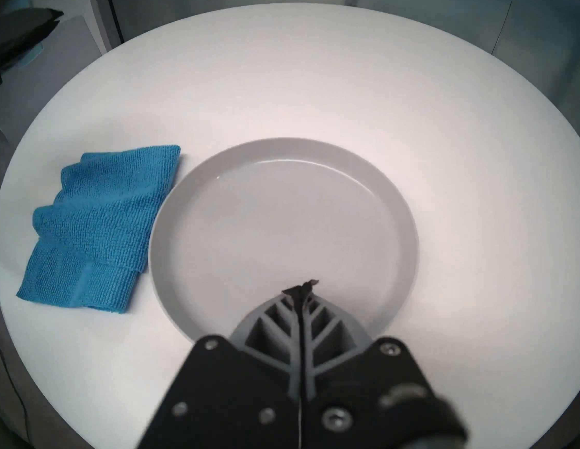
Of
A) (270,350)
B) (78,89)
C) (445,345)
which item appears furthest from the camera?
(78,89)

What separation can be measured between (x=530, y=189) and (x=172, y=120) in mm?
402

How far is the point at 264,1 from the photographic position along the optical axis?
72.1 centimetres

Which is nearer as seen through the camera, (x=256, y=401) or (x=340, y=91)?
(x=256, y=401)

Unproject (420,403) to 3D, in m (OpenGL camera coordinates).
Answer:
(0.031, -0.042, -0.051)

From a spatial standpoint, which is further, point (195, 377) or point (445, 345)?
point (445, 345)

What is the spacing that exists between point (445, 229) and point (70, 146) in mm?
408

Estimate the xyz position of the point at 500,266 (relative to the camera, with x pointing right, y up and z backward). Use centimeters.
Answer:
(16.8, -3.4, -17.5)

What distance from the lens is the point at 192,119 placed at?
278mm

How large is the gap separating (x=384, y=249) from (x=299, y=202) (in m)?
0.078

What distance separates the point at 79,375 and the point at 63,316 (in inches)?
1.85

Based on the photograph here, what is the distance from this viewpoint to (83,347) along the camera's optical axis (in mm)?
145

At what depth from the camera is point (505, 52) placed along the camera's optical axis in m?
0.580

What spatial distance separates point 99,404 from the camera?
0.126m

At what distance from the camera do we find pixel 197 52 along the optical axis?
0.391 m

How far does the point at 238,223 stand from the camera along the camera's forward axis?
0.199m

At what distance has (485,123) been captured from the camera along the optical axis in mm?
284
